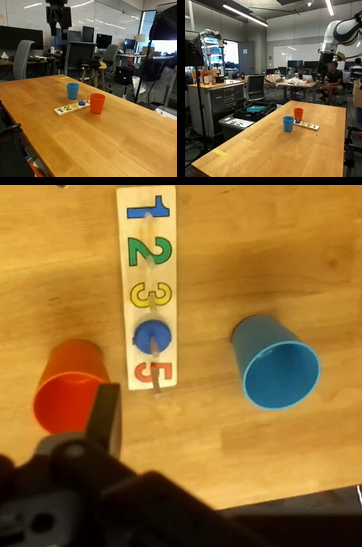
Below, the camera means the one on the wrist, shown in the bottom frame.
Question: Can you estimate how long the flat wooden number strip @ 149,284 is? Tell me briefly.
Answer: My estimate is 210 millimeters.

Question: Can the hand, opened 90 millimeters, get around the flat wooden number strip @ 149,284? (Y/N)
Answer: Y.

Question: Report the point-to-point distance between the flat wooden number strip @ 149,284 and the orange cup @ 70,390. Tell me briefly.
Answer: roughly 147 millimeters

